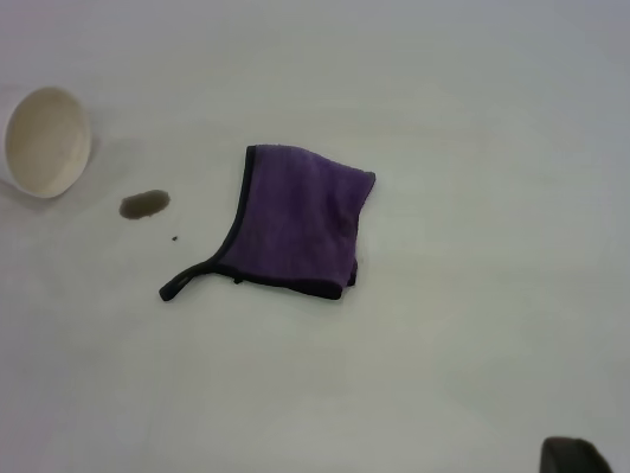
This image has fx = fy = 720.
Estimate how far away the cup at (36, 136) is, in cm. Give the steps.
True size ≈ 8.5 cm
Opposite edges: (36, 89), (36, 197)
Size in the image = 197 − 89 = 108 px
Distance = focal length × true size / size in the image = 720 × 8.5 / 108 = 56.7 cm
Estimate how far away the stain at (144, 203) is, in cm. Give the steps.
True size ≈ 4.3 cm
Opposite edges: (119, 211), (170, 197)
Size in the image = √((170 − 119)² + (211 − 197)²) = 53 px
Distance = focal length × true size / size in the image = 720 × 4.3 / 53 = 58.4 cm
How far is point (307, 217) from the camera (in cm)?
56.6
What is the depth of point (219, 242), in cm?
57.2
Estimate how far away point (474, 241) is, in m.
0.562
